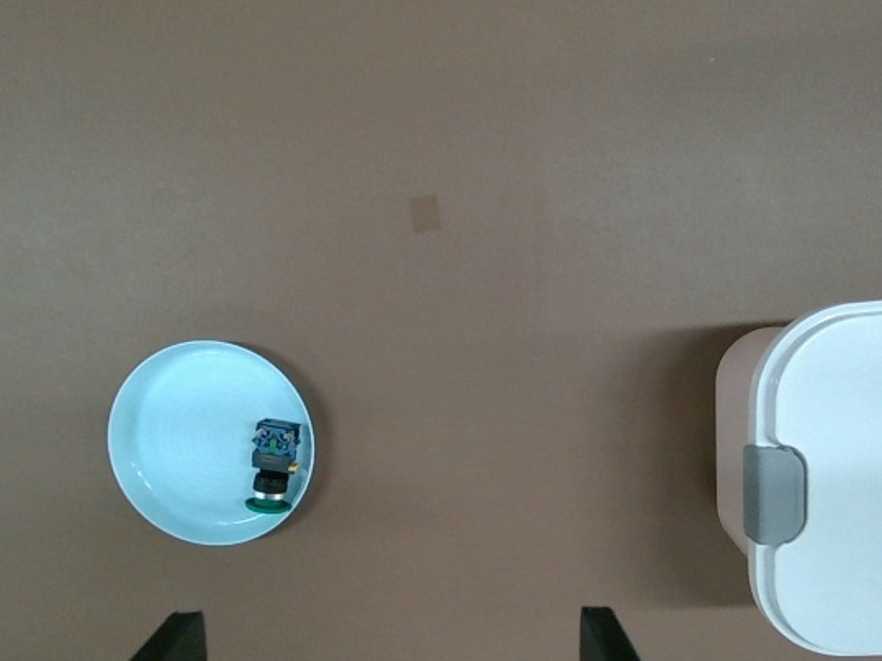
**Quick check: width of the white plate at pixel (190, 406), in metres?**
around 0.183 m

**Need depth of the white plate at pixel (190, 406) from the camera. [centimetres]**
around 56.8 cm

